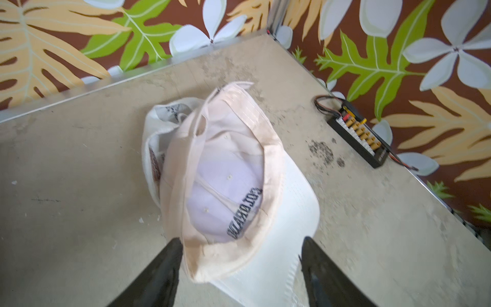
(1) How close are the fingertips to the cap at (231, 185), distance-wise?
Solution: approx. 0.179 meters
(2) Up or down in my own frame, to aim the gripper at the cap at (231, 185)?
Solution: down
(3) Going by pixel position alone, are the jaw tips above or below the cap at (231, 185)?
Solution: below
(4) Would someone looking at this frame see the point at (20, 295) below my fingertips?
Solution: yes
